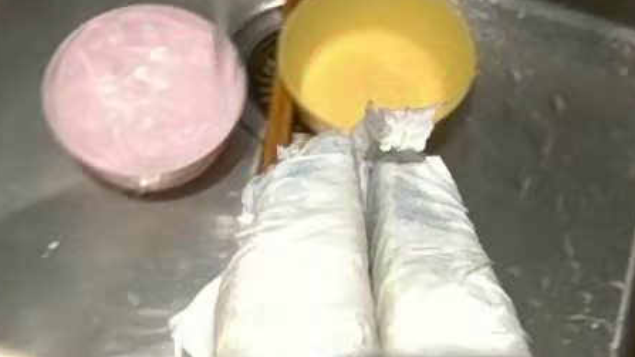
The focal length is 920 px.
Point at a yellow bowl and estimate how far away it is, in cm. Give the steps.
Pixel: (374, 47)
Endpoints: (279, 60), (472, 39)
Span in the image = sqrt((472 - 279)**2 + (60 - 39)**2) = 194 px
True span ~ 12.6 cm
Depth = focal length * true span / span in the image = 920 * 12.6 / 194 = 59.8 cm
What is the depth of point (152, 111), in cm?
58.3
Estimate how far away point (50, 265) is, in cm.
56.8
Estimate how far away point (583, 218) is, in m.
0.586
